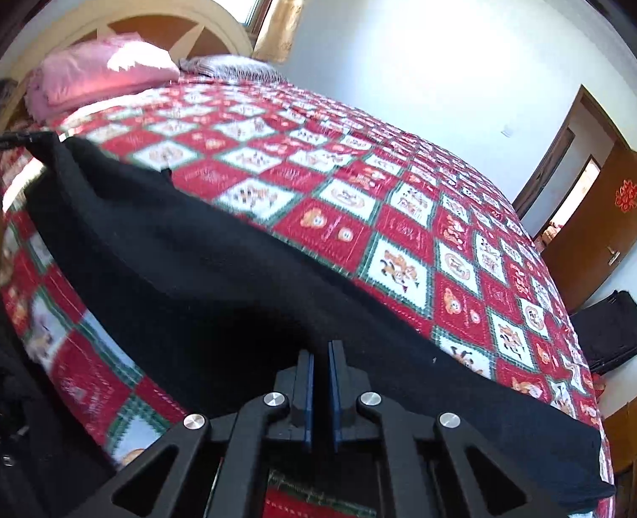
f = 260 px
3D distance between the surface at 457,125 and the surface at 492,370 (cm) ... 231.3
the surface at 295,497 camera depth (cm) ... 10.3
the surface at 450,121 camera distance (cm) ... 182.6
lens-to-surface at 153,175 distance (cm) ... 22.7
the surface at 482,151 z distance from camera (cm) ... 184.1
